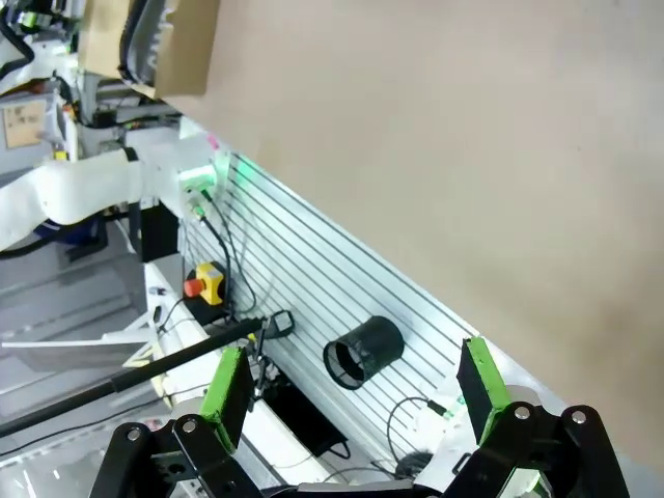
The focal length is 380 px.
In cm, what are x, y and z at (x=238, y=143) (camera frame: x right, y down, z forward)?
(-12.9, -15.5, 49.2)

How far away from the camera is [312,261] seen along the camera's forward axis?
0.670m

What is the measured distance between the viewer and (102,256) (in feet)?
12.007

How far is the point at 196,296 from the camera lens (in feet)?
2.969

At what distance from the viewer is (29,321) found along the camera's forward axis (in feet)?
9.100

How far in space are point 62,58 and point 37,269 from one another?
8.783ft

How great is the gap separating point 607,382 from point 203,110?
61.0 cm

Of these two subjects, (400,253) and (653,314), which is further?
(400,253)

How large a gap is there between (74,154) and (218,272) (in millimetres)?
1668

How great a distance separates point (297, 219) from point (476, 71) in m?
0.454

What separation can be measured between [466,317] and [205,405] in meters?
0.269

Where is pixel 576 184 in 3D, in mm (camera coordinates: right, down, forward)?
(173, -52, 227)

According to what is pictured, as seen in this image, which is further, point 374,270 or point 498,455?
point 374,270

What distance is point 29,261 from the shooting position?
10.392ft

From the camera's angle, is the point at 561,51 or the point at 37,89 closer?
the point at 561,51

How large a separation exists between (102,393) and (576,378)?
1.841ft

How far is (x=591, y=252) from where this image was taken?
0.230 metres

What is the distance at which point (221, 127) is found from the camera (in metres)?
0.511

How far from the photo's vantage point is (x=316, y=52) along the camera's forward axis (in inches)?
13.97

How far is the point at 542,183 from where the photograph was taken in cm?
24.5

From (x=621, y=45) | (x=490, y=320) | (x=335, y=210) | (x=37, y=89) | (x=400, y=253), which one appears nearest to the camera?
(x=621, y=45)

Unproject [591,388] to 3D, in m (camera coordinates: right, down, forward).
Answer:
(0.213, 0.108, 0.247)

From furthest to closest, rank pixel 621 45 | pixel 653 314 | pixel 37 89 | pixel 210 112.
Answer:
pixel 37 89 > pixel 210 112 > pixel 653 314 > pixel 621 45
